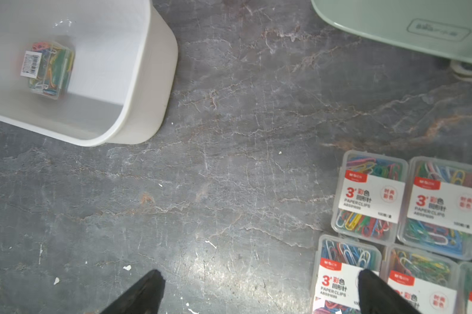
**Question:** need to line up on the white plastic storage box at (104, 20), how much each way
I need it in inches. A rough figure will do.
**Answer:** Left 8 inches, up 5 inches.

**Question:** Would moving the gripper 4 inches in its pointing direction leave it still before the white plastic storage box at (104, 20)?
**Answer:** Yes.

